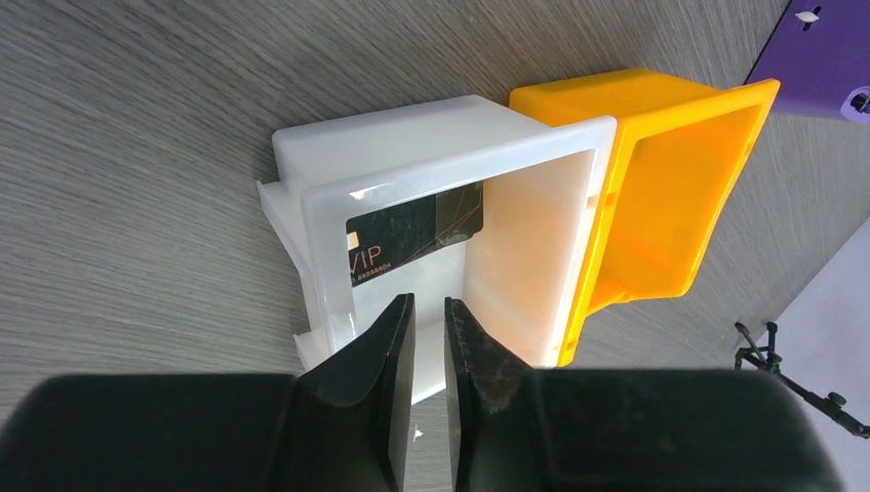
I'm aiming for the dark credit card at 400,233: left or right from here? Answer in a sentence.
In the photo, the dark credit card at 400,233 is found to the left of the gripper.
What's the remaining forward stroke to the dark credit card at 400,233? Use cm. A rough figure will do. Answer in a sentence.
Looking down the gripper's axis, the fingertips are behind the dark credit card at 400,233 by 6 centimetres.
